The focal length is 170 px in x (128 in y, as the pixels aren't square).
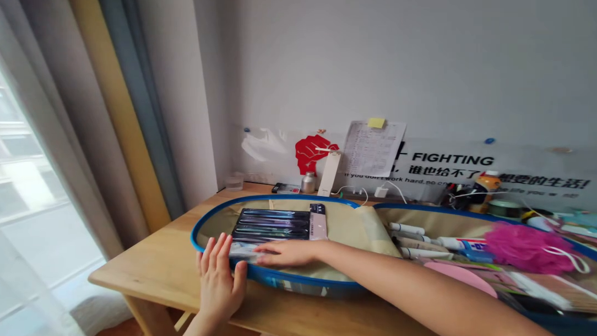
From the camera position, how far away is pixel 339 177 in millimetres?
843

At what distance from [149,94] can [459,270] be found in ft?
3.362

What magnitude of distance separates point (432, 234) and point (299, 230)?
15.94 inches

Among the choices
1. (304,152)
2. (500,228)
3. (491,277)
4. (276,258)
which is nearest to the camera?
(276,258)

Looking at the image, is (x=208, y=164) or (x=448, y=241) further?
(x=208, y=164)

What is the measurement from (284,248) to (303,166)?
0.537 metres

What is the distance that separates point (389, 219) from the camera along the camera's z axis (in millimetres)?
549

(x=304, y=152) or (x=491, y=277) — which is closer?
(x=491, y=277)

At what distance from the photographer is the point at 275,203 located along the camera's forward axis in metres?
0.560

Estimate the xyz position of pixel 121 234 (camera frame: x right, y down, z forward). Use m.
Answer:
(-0.636, 0.319, 0.602)

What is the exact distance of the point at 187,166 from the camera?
71.7 cm

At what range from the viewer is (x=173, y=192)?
0.740 metres

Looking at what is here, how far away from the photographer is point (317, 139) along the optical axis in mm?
766

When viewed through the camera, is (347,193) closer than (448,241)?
No

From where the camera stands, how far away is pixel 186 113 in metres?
0.617

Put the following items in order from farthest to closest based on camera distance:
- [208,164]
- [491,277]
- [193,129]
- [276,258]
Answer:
1. [208,164]
2. [193,129]
3. [491,277]
4. [276,258]

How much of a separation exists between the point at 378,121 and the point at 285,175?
55.5 centimetres

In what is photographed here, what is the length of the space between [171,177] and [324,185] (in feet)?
2.163

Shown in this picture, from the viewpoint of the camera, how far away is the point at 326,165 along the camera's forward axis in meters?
0.783

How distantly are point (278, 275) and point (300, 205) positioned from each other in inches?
10.86

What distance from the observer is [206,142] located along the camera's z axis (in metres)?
0.672

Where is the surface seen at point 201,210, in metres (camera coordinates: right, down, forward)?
(-0.348, 0.203, 0.609)

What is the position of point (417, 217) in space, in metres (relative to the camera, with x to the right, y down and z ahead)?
(0.360, 0.198, 0.548)
